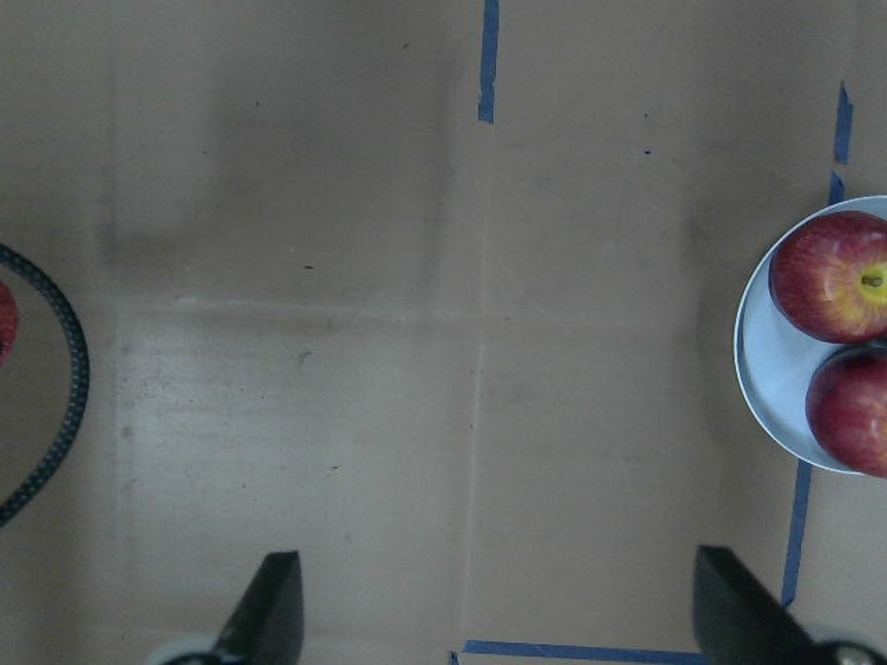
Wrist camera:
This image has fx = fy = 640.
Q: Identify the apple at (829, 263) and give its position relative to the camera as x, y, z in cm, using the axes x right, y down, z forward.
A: 21.7, -4.0, 36.2
